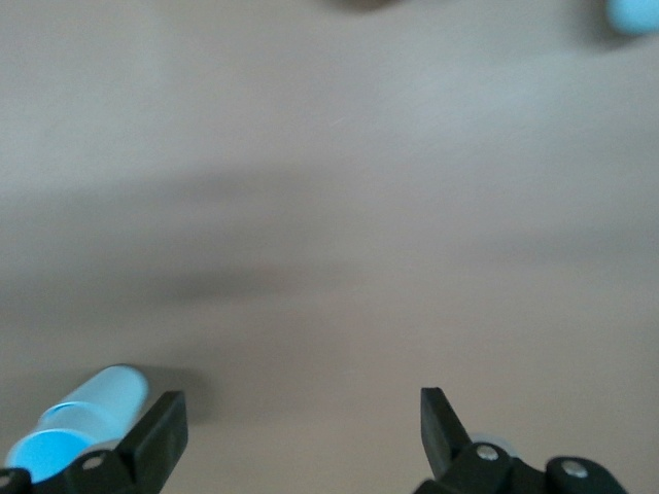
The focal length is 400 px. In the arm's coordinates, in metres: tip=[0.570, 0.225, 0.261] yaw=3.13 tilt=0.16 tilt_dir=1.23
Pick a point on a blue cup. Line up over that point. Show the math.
Blue cup: pixel (99, 412)
Where the gripper would land: (331, 239)
Offset right in the image ≈ -0.222 m
Offset up in the image ≈ -0.148 m
Image right, in the arm's axes = (cos(yaw), sin(yaw)) = (cos(3.13), sin(3.13)) = (-1.000, 0.012)
Image up, in the arm's axes = (-sin(yaw), cos(yaw)) = (-0.012, -1.000)
Move = offset right × image right + offset up × image up = -0.222 × (-1.000, 0.012) + (-0.148) × (-0.012, -1.000) = (0.224, 0.145) m
Goal = tip + move = (0.570, 0.225) + (0.224, 0.145) = (0.794, 0.370) m
Length of the move = √(0.224² + 0.145²) = 0.267 m
Lined up before the move (within 0.02 m)? 0.267 ≥ 0.02, so no
